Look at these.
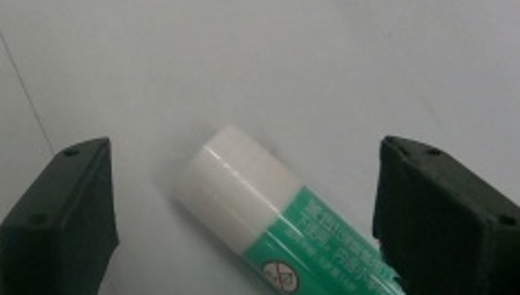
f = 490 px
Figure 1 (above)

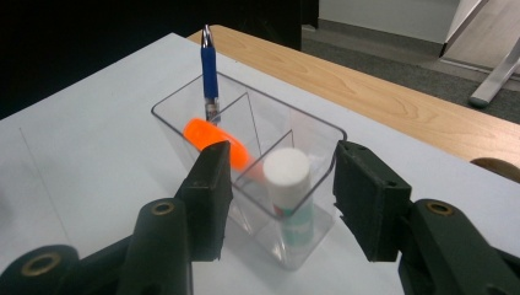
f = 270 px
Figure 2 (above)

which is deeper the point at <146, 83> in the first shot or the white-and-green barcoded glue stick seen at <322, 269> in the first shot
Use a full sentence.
Of the point at <146, 83> in the first shot and the white-and-green barcoded glue stick seen at <322, 269> in the first shot, the more remote from the camera is the point at <146, 83> in the first shot.
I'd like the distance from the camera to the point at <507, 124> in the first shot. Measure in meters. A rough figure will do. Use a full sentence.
The depth of the point at <507, 124> in the first shot is 0.16 meters.
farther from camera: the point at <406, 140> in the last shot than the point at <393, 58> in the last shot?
No
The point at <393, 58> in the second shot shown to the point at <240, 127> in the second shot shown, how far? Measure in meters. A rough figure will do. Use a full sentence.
Going straight from the point at <393, 58> in the second shot shown to the point at <240, 127> in the second shot shown covers 1.49 meters.
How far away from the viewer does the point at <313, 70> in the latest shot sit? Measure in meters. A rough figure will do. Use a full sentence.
The camera is separated from the point at <313, 70> in the latest shot by 0.40 meters.
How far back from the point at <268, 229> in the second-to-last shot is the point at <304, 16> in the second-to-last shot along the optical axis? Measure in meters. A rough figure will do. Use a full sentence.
The point at <304, 16> in the second-to-last shot is farther from the camera than the point at <268, 229> in the second-to-last shot by 0.04 meters.
